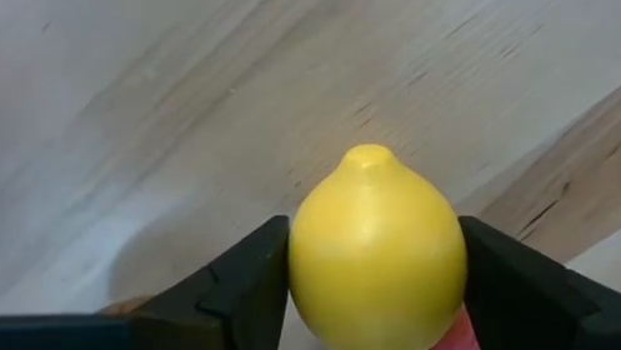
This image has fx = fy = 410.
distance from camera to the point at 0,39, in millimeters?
It's roughly 99 mm from the lens.
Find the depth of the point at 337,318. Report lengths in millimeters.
Depth: 87 mm.
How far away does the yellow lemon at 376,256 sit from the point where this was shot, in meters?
Its depth is about 0.083 m.
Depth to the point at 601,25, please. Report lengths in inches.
Roughly 3.8 in from the viewpoint.
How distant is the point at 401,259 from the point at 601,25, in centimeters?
roughly 8.0 cm
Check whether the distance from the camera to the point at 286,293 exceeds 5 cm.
yes
